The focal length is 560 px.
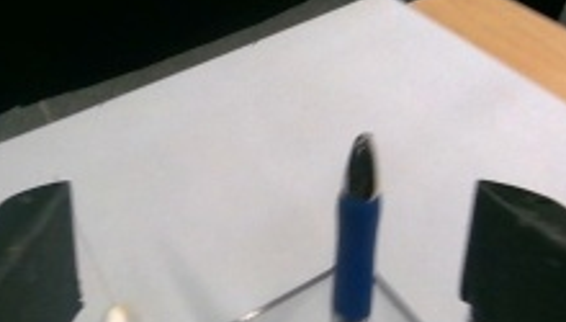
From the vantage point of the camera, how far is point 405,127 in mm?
359

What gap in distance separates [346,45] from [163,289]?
0.234m

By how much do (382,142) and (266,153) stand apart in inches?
2.77

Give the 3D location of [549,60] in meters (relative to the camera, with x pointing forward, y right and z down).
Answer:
(0.437, 0.193, -0.073)

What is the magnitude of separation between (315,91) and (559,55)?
7.64 inches

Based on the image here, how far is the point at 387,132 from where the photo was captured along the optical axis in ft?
1.165

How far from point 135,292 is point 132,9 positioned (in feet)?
2.153

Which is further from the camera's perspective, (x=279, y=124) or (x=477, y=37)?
(x=477, y=37)

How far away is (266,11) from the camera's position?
1059 millimetres

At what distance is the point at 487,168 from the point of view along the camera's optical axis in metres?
0.334

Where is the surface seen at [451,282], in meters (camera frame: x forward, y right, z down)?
(0.281, 0.081, 0.059)

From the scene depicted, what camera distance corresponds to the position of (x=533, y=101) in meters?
0.374

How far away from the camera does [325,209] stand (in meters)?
0.313

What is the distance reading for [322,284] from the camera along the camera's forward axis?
164 millimetres

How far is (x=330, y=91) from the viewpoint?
15.14 inches

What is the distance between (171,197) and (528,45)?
30.3cm

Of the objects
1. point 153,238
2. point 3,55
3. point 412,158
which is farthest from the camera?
point 3,55

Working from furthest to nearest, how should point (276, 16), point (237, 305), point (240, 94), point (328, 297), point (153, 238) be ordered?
point (276, 16), point (240, 94), point (153, 238), point (237, 305), point (328, 297)

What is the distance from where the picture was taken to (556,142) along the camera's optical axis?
0.347 m

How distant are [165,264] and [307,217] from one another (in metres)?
0.081

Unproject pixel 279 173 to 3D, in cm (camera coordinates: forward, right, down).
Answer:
(33.2, -0.3, 0.8)

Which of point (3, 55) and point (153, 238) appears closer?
point (153, 238)

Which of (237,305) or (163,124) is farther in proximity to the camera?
(163,124)
